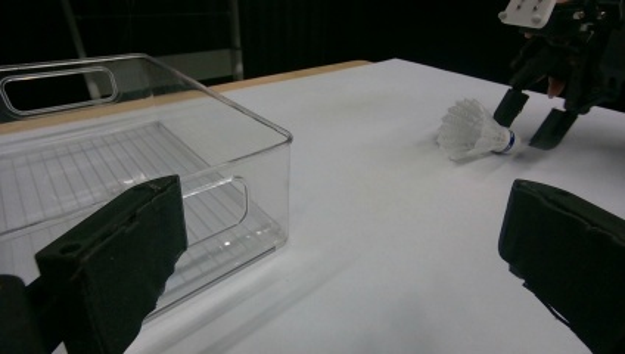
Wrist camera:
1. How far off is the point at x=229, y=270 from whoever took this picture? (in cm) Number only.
19.0
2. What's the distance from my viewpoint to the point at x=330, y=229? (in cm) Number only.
23.3
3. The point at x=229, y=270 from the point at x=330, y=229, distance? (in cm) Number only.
7.8
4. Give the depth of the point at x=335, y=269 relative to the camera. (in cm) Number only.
20.2
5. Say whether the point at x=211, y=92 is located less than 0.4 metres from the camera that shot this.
Yes
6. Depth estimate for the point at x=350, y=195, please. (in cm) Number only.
26.9
